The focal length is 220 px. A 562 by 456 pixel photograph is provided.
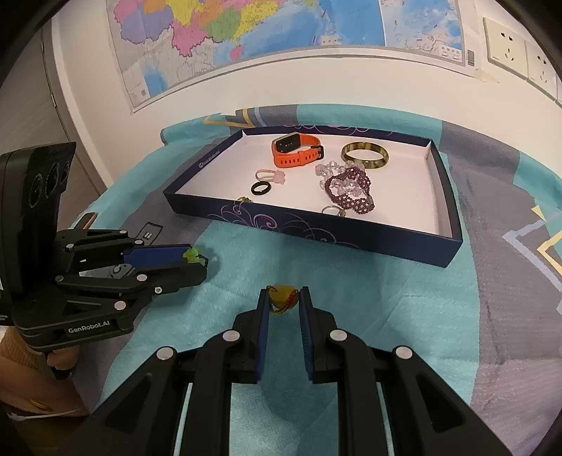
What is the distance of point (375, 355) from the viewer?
0.233 feet

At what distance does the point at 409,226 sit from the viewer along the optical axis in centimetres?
16.4

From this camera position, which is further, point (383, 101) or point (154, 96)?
point (154, 96)

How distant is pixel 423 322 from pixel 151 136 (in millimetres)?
835

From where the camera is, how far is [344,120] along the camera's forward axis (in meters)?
0.312

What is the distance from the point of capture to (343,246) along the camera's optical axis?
165mm

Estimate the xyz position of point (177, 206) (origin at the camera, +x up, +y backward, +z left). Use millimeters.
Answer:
(42, -228, 123)

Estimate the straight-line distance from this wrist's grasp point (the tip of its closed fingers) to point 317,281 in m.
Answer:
0.032

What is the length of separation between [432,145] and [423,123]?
0.282 feet

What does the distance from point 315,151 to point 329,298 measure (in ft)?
0.611

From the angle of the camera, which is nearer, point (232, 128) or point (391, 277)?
point (391, 277)

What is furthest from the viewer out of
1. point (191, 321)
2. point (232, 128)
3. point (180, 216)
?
point (232, 128)

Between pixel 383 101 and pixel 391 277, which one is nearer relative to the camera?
pixel 391 277

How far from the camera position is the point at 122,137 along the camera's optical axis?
2.162ft

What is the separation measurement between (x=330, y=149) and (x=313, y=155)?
0.134 feet

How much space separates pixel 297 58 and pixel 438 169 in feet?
0.975

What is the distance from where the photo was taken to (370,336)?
11.5 cm

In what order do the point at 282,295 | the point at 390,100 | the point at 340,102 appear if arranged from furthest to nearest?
the point at 340,102, the point at 390,100, the point at 282,295

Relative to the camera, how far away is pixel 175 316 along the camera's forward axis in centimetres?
14.8

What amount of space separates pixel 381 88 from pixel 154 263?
390 mm

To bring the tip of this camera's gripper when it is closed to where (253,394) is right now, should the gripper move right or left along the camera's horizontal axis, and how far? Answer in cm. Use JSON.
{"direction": "left", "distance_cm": 1.9}

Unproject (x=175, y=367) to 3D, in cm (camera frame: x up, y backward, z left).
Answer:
(-4.5, -6.1, 3.9)

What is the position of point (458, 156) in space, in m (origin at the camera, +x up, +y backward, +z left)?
(0.141, -0.245, -0.289)

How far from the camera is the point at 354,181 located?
199mm

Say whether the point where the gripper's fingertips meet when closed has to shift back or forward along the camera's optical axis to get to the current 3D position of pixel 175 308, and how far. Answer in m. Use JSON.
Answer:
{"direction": "forward", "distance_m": 0.024}

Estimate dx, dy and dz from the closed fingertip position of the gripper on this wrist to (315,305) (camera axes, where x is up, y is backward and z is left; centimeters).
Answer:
(-0.5, -0.8, -2.1)

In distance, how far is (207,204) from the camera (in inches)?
7.87
